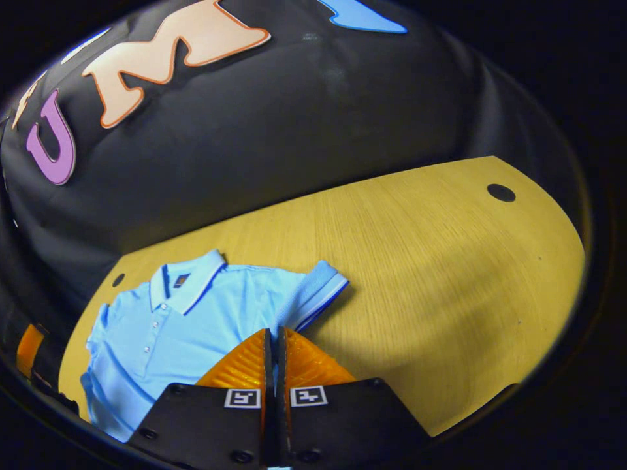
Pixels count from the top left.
**At what distance from the camera does the spot at (133, 341) appear? No need to be exact. Tell me briefly.**
190mm or so.

**In this picture, how far from the camera is the spot at (324, 156)? No need to be exact. Tell me briefly.**
Maybe 343mm.

**How much farther from the camera is the spot at (243, 194) than the spot at (136, 370)? No need to be exact. Tell me briefly.**
Around 236mm, I think.

**Which one is more distant from the lens: the spot at (246, 356) or the spot at (390, 158)? Tell me briefly.**
The spot at (390, 158) is farther.

**How far does the camera sit from the spot at (270, 300)? No need to be exact. Tell me briefly.**
222mm, roughly.

**Let me check the distance from the spot at (136, 370) to the spot at (243, 194). No need to be exact. Tell me briefly.**
It's about 397mm.

